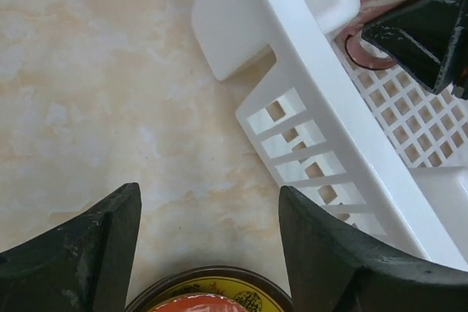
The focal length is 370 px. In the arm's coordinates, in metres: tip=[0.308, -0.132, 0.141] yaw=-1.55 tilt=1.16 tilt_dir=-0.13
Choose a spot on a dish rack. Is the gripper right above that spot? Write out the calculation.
Dish rack: pixel (444, 205)
Going straight down, the gripper lands at: (152, 218)
Offset right in the picture ≈ 0.166 m
Offset up in the picture ≈ 0.005 m
Picture right, in the arm's axes = (cos(yaw), sin(yaw)) = (cos(-1.55), sin(-1.55)) = (0.021, -1.000)
Picture up, in the arm's axes = (-sin(yaw), cos(yaw)) = (1.000, 0.021)
Move = offset right × picture right + offset up × picture up = 0.166 × (0.021, -1.000) + 0.005 × (1.000, 0.021) = (0.008, -0.166) m
New position = tip + move = (0.308, -0.132) + (0.008, -0.166) = (0.316, -0.298) m
Distance to move = √(0.008² + (-0.166)²) = 0.166 m
Lined up (within 0.02 m)? 0.166 ≥ 0.02, so no
